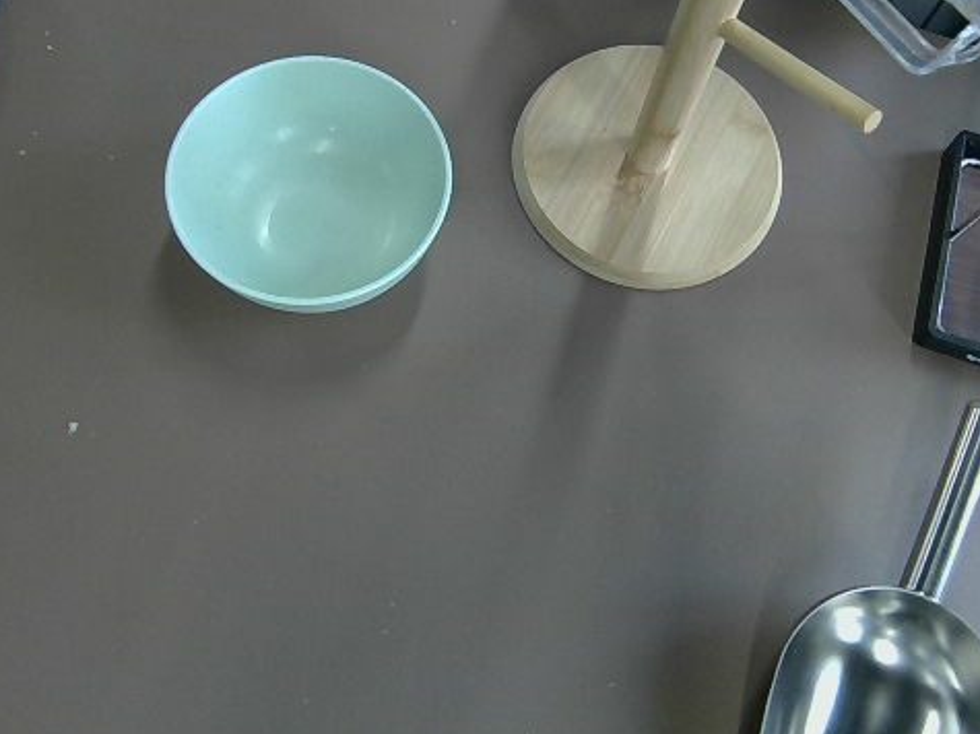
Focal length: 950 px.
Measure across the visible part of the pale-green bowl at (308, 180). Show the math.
True span: about 13.3 cm
Opposite edges: (166, 183), (450, 183)
Apparent span = 450 - 166 = 284 px
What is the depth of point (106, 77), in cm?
53.1
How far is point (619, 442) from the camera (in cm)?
47.6
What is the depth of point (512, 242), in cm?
51.2
